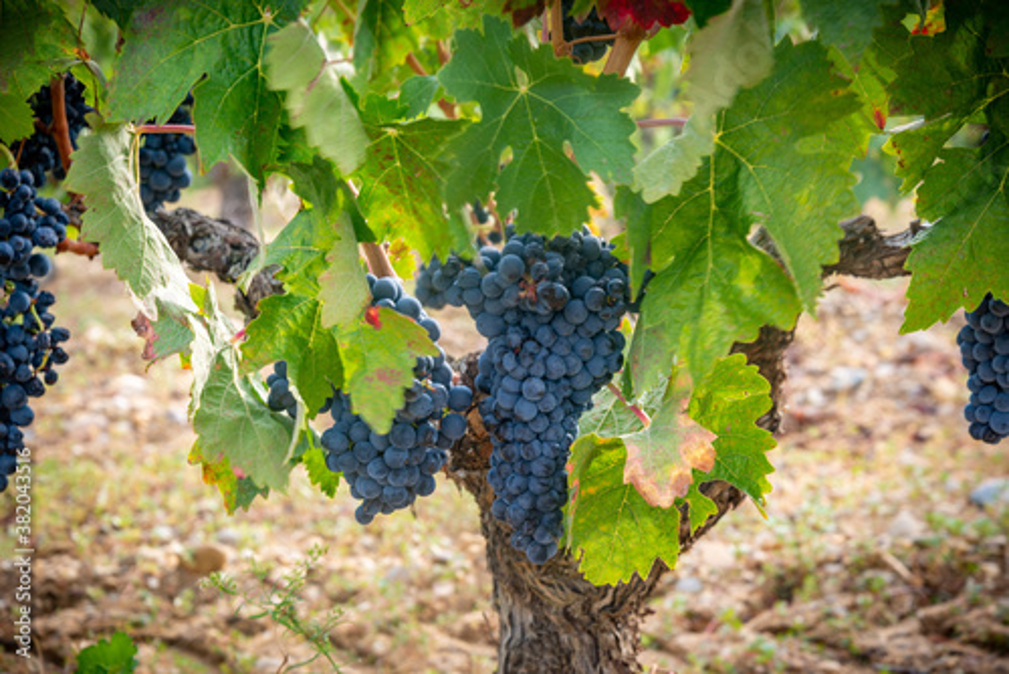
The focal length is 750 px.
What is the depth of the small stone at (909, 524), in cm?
324.2
